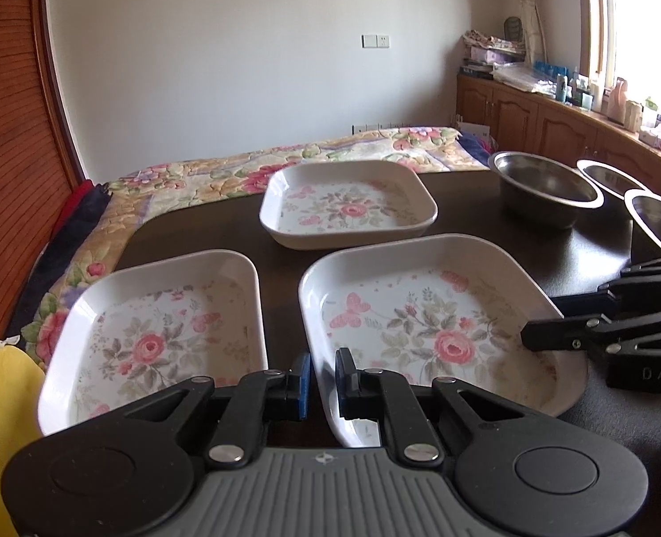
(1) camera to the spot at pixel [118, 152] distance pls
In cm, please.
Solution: around 166.8 centimetres
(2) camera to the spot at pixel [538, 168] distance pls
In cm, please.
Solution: around 31.9 centimetres
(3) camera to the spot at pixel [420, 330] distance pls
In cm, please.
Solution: around 18.3 centimetres
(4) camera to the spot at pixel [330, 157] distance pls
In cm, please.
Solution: around 116.8 centimetres
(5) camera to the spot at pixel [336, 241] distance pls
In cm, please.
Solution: around 25.3 centimetres
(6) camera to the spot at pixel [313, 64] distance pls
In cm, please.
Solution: around 168.1 centimetres
